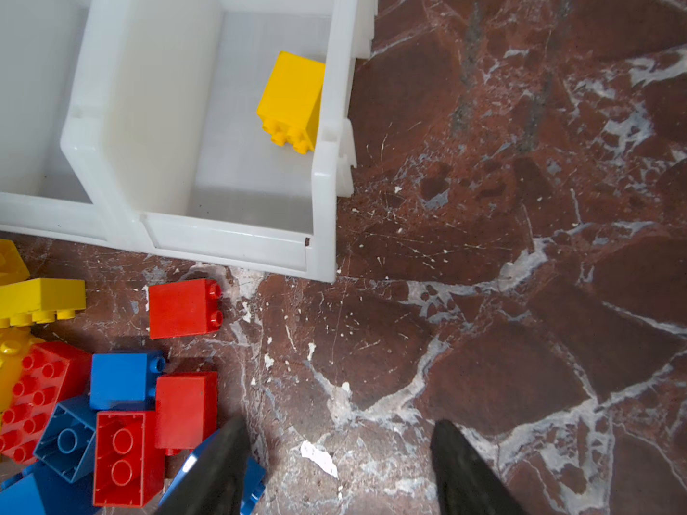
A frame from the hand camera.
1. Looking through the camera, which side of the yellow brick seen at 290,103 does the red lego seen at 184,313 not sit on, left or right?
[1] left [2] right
[2] right
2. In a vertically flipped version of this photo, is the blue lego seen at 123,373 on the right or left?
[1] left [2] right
[1] left
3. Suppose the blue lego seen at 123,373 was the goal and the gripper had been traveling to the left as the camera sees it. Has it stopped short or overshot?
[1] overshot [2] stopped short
[2] stopped short
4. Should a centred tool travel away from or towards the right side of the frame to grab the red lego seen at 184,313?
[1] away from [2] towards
[1] away from
